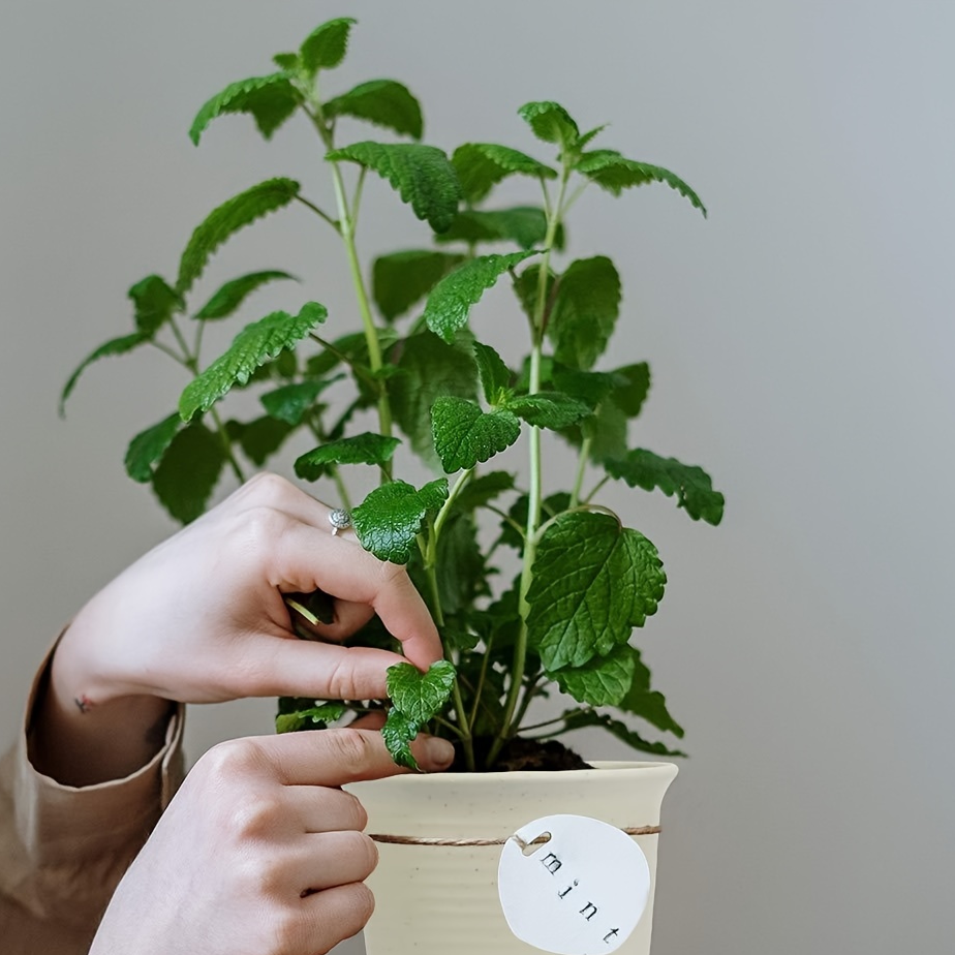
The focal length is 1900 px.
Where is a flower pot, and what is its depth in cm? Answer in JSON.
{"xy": [472, 942], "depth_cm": 69.7}
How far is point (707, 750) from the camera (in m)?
1.026
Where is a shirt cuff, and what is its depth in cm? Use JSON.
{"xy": [94, 802], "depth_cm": 85.2}
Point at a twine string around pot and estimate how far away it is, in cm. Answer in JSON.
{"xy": [493, 842], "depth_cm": 69.3}
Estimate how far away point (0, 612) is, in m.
1.069
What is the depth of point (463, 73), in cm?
105.0
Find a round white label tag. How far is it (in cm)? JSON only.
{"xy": [572, 885], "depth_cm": 68.9}
